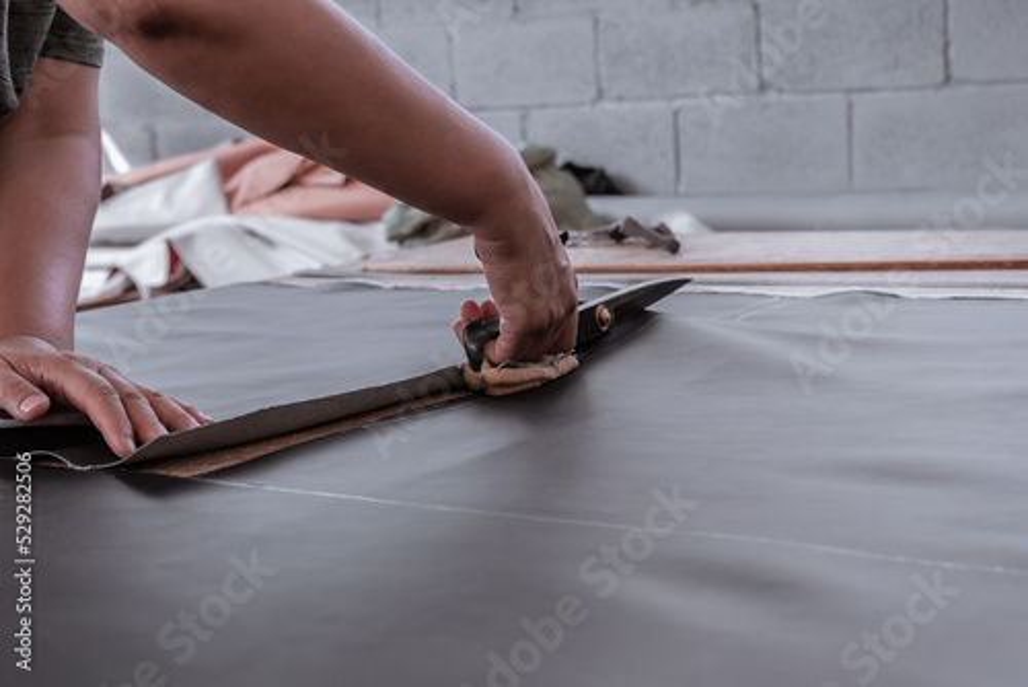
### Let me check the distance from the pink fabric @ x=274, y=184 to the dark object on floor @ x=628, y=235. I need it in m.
1.62 m

